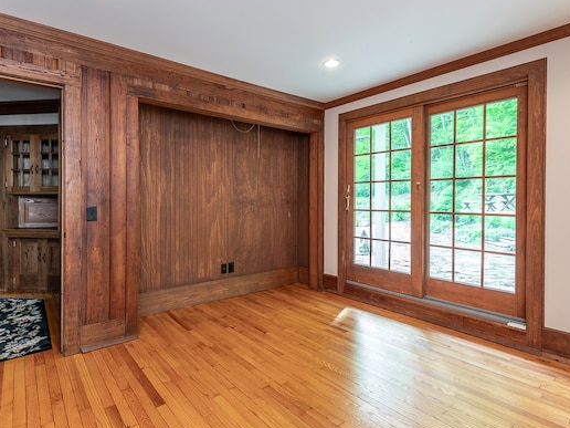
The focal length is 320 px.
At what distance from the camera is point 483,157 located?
317 centimetres

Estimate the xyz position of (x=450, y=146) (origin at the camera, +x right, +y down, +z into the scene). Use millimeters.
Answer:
(1665, -687, 3405)

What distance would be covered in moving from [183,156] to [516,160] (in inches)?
129

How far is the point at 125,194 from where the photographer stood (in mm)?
2755

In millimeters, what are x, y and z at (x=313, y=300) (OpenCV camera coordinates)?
(335, 1060, 4055)

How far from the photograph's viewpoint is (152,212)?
345 cm

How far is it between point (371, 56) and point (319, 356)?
2642 mm

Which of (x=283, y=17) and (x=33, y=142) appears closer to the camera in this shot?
(x=283, y=17)

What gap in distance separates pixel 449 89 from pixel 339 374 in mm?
2807

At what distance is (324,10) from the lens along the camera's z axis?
88.1 inches

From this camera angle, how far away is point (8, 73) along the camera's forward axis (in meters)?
2.21

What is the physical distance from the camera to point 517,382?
2.37 metres

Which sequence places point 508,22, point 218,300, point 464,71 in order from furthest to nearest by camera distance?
point 218,300
point 464,71
point 508,22

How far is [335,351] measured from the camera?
2728mm

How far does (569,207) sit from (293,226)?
9.83ft

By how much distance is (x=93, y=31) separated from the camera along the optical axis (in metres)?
2.39

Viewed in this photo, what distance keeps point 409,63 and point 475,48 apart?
54 centimetres

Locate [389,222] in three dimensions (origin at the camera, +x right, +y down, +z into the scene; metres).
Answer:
(1.21, 0.10, 3.90)

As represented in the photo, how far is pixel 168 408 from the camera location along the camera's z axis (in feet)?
6.29

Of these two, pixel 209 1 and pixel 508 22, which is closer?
pixel 209 1

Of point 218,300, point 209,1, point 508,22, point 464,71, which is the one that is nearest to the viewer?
point 209,1

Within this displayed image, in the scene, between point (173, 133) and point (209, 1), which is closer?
point (209, 1)

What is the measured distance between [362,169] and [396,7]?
6.91 feet
